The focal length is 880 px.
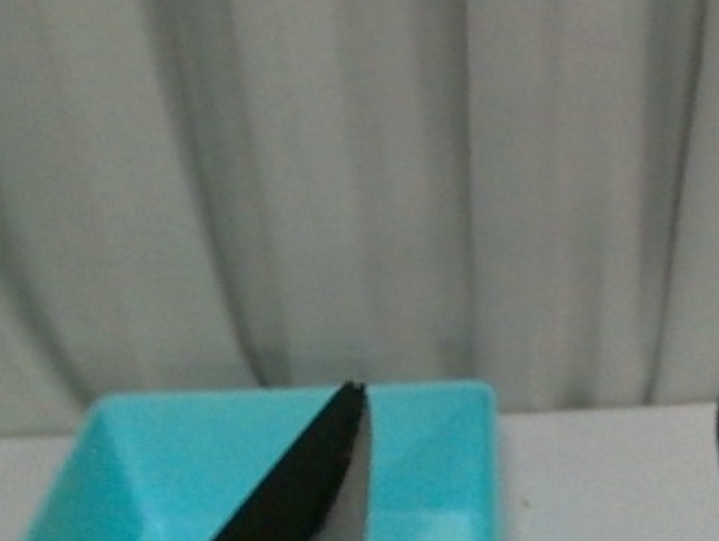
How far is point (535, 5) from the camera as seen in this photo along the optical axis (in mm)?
444

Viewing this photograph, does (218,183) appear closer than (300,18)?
No

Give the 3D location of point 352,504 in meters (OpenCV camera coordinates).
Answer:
(0.000, 0.023, 0.090)

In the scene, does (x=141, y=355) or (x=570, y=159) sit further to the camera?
(x=141, y=355)

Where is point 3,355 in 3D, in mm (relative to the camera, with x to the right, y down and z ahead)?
(-241, 56, 629)

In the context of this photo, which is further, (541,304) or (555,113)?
(541,304)

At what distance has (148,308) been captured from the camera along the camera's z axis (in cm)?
58.2

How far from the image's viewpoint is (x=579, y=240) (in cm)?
54.2

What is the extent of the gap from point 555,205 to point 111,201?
26.3 centimetres

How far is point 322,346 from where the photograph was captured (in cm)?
60.1

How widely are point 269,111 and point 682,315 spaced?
299 millimetres

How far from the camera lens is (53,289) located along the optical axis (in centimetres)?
60.1

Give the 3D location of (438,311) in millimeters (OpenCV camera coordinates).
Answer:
(54, 27, 589)

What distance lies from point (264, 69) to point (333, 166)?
0.226 ft

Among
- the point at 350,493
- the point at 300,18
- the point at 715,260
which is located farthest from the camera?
the point at 715,260

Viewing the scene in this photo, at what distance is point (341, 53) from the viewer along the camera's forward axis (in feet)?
1.541

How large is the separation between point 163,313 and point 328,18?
0.759 ft

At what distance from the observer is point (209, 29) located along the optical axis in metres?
0.482

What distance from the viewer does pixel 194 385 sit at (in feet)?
2.056

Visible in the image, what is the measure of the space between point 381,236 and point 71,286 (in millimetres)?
210

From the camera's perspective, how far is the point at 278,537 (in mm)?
76

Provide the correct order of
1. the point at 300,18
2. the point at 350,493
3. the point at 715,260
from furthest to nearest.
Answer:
the point at 715,260 > the point at 300,18 > the point at 350,493

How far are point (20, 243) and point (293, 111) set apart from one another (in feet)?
0.689
